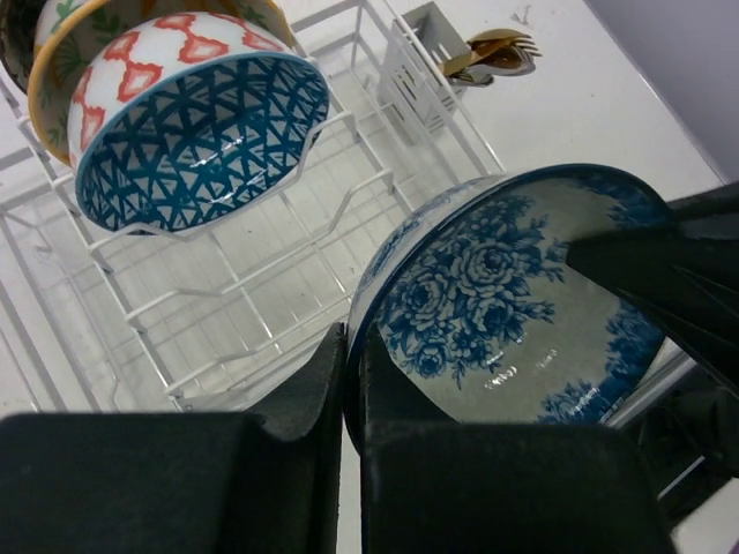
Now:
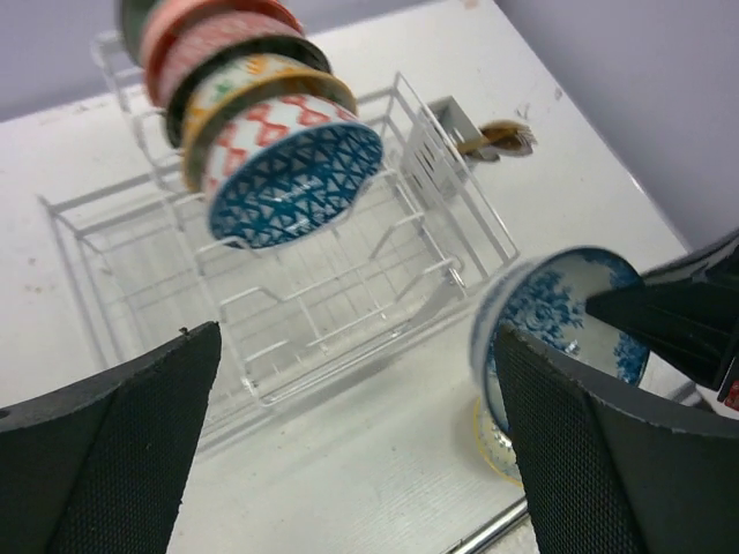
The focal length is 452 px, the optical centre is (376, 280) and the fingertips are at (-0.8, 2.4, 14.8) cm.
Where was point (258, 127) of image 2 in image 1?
[122, 71]
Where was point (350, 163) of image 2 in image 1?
[290, 106]
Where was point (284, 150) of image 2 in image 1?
[198, 95]
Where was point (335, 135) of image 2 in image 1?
[264, 69]
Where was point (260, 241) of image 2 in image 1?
[183, 221]
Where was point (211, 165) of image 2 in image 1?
[69, 133]
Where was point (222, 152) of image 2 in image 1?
[78, 113]
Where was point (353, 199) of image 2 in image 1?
[301, 153]
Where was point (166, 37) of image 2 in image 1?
out of view
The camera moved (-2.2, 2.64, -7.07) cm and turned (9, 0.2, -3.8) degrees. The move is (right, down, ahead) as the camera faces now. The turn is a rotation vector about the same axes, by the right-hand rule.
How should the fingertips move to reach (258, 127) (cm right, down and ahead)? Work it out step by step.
In image 1: (122, 71)
Lens distortion: small
Without the rotation = (122, 71) rotated by (-9, -0.2, 3.8) degrees = (146, 137)
Disparity in x = 146 - 258 = -112 px
Pixels from centre = 146 - 376 = -230 px
Depth = (focal length * move right - pixels from centre * move ahead) / disparity = (452 * (-2.2) - (-230) * (-7.07)) / (-112) = (-994.4 - 1626.1) / (-112) = -2620.5 / (-112) = 23.4 cm
Right of the camera = (x - centre x) * depth / focal length = (258 - 376) * 23.4 / 452 = -6.1 cm
Down from the camera = (y - centre y) * depth / focal length = (127 - 280) * 23.4 / 452 = -7.9 cm
Offset = (right, down, depth) - fingertips = (-6.1, -7.9, 23.4) - (-0.8, 2.4, 14.8) = (-5.3, -10.3, 8.6) cm
Is that point where the fingertips would close? no
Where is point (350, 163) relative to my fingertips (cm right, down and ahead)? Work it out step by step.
In image 1: (290, 106)
Lens distortion: small
Without the rotation = (290, 106) rotated by (-9, -0.2, 3.8) degrees = (301, 178)
Disparity in x = 301 - 350 = -49 px
Pixels from centre = 301 - 376 = -75 px
Depth = (focal length * move right - pixels from centre * move ahead) / disparity = (452 * (-2.2) - (-75) * (-7.07)) / (-49) = (-994.4 - 530.25) / (-49) = -1524.65 / (-49) = 31.1 cm
Right of the camera = (x - centre x) * depth / focal length = (350 - 376) * 31.1 / 452 = -1.8 cm
Down from the camera = (y - centre y) * depth / focal length = (163 - 280) * 31.1 / 452 = -8.1 cm
Offset = (right, down, depth) - fingertips = (-1.8, -8.1, 31.1) - (-0.8, 2.4, 14.8) = (-1.0, -10.5, 16.3) cm
Is that point where the fingertips would close? no
